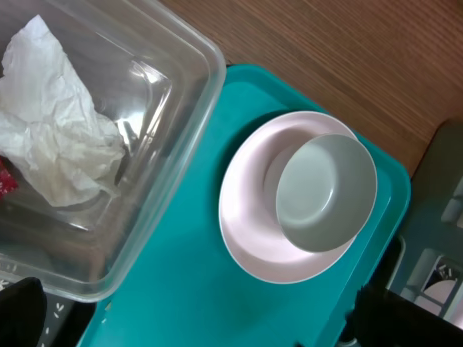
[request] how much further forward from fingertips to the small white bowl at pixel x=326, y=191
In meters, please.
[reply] 0.257 meters.
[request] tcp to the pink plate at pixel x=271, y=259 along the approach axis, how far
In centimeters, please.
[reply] 21.6 centimeters.
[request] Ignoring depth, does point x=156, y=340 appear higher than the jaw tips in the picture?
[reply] No.
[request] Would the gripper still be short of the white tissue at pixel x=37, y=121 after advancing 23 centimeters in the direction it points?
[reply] No.
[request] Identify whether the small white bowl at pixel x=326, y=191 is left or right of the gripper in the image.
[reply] Right.
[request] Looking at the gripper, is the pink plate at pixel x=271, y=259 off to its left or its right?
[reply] Right.
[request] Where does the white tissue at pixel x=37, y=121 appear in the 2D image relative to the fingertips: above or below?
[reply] Above.
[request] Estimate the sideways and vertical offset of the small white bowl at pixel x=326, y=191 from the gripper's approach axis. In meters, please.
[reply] 0.142 meters to the right and 0.102 meters down.
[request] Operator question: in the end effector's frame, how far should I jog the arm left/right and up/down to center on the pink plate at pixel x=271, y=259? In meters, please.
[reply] 0.077 meters to the right and 0.165 meters down.
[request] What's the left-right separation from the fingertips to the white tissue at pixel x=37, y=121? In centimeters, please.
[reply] 12.2 centimeters to the left.
